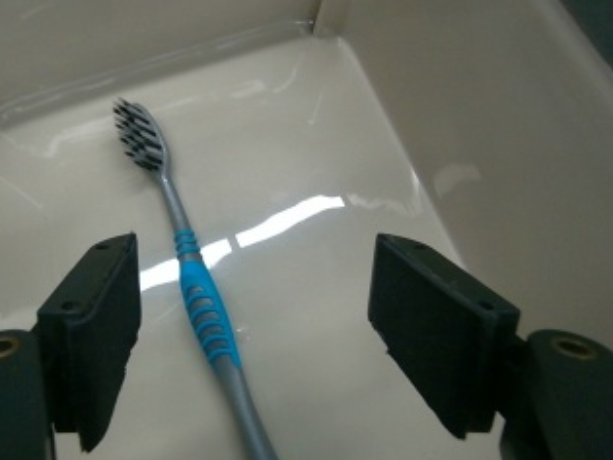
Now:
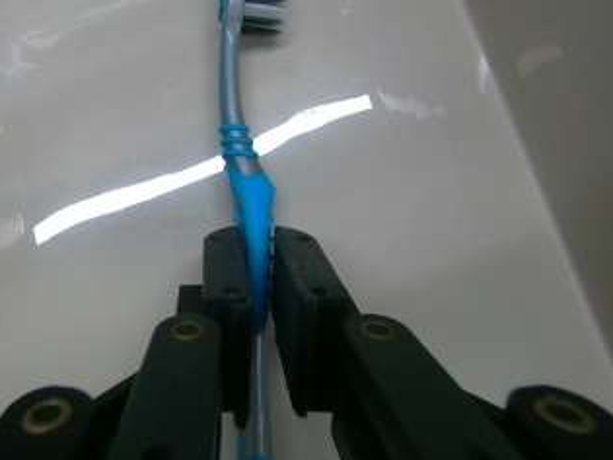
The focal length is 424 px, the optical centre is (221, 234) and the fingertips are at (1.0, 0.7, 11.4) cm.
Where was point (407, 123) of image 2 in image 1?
[370, 219]
